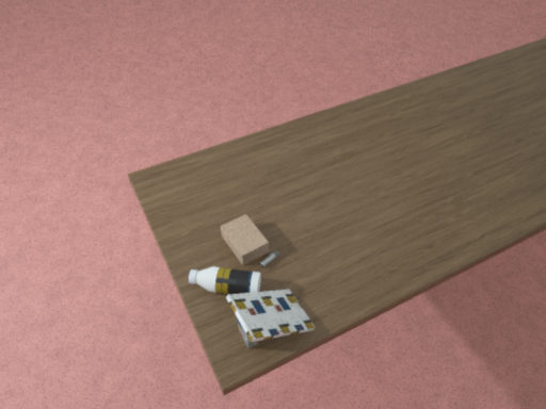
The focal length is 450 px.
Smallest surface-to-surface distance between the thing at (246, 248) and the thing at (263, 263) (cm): 1.1
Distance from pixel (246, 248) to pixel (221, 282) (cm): 10.6
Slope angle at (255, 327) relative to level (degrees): 34
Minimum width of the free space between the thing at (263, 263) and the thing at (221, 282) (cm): 3.5
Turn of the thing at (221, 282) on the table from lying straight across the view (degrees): 8
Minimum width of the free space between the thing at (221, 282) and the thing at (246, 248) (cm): 3.4
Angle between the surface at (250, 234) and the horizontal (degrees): 0
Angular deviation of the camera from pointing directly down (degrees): 42
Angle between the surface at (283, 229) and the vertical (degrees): 90
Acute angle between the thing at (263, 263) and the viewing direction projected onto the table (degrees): 46
